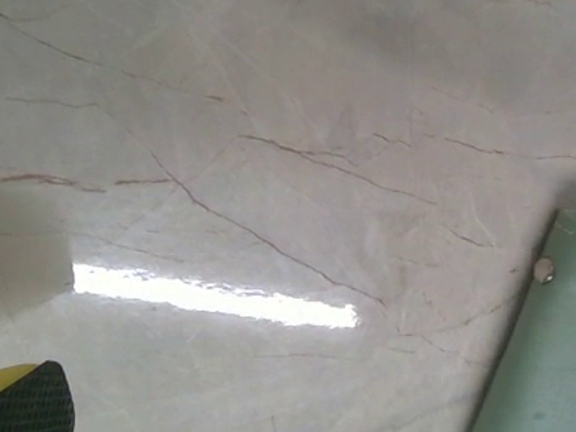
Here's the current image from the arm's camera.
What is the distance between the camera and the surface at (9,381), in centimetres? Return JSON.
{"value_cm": 8.7}
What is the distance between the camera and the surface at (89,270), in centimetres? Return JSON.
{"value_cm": 11.5}
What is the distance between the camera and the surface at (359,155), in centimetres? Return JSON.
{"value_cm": 12.2}
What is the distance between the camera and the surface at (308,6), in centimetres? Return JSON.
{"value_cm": 10.5}
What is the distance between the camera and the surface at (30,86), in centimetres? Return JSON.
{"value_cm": 9.8}
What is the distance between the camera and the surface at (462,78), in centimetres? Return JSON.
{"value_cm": 12.2}
